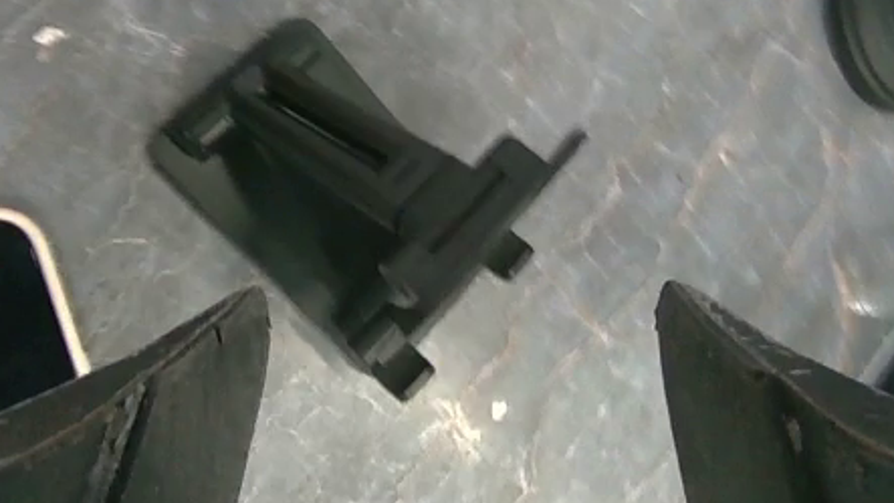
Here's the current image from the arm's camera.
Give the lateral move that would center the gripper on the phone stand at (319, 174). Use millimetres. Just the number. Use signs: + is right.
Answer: -40
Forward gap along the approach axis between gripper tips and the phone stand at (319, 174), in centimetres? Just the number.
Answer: 6.4
